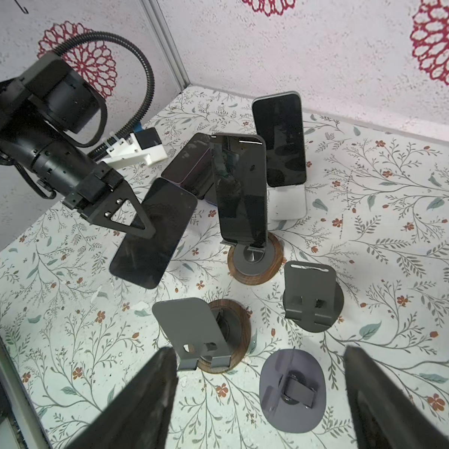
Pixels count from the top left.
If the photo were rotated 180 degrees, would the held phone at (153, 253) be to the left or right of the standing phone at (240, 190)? right
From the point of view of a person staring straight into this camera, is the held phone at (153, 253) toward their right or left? right
